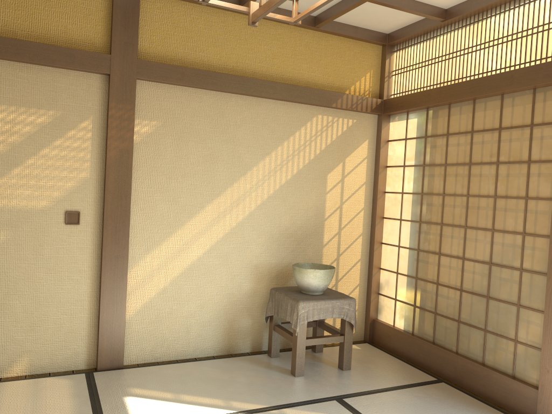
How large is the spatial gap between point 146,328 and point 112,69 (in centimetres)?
201

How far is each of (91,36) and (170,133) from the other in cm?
90

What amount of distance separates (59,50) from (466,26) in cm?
311

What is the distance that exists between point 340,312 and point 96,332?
1900mm

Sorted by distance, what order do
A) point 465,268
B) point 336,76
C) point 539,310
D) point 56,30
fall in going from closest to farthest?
point 539,310 < point 56,30 < point 465,268 < point 336,76

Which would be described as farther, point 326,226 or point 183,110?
point 326,226

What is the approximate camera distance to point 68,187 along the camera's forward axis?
11.5 feet

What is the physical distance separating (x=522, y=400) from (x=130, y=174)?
3197mm

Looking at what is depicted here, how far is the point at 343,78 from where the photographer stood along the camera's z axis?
4485mm

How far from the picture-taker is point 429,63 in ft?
13.8

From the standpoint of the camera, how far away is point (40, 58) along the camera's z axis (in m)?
3.33

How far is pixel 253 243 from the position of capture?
4.18m

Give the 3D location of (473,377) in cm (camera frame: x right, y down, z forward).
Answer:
(148, 128, 359)

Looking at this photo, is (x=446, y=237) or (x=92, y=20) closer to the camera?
(x=92, y=20)

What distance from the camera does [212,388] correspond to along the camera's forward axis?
339 centimetres

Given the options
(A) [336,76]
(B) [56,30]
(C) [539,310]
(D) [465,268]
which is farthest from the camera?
(A) [336,76]

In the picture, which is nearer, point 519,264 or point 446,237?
point 519,264

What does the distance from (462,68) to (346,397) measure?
2700mm

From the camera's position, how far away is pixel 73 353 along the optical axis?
11.8 ft

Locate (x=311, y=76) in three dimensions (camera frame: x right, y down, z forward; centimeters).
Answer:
(33, -119, 434)

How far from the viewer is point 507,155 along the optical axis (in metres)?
3.45

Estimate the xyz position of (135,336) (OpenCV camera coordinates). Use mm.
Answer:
(-1115, 1022, 3783)

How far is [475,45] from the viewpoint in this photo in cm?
375
